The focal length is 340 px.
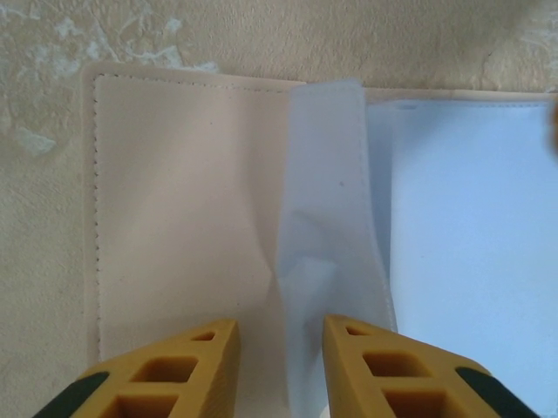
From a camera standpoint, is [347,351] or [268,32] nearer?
[347,351]

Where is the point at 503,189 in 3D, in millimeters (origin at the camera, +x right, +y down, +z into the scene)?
(69, -5, 102)

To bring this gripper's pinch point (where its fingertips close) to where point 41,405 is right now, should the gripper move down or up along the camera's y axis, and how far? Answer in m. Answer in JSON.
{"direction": "down", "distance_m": 0.031}

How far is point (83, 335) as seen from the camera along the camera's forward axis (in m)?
0.108

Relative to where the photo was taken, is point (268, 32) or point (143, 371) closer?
point (143, 371)

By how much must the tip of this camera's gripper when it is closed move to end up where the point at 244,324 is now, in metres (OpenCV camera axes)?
(-0.011, 0.003, 0.013)

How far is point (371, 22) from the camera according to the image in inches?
3.98

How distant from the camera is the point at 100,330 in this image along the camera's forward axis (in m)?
0.108

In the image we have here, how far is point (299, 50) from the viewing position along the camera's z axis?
10.2 cm

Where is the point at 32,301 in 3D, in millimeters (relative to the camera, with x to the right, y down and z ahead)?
(-78, 30, 107)

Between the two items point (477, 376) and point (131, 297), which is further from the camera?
point (131, 297)

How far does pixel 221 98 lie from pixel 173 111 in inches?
0.59

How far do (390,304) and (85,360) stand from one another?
99 millimetres

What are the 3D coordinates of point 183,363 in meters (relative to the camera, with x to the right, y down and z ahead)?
(-0.020, 0.034, 0.072)

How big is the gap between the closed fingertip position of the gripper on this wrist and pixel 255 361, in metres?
0.022

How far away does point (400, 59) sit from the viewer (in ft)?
0.335

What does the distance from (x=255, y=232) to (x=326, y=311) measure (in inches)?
1.25

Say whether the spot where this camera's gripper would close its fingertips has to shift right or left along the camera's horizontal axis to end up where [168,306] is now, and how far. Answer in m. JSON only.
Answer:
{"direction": "left", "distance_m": 0.034}

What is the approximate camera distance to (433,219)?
102mm

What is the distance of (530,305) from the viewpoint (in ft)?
0.347

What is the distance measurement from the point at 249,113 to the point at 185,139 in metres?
0.021

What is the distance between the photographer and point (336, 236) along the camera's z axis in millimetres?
100

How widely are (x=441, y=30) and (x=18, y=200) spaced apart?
14.0 centimetres

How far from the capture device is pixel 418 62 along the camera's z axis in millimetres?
102
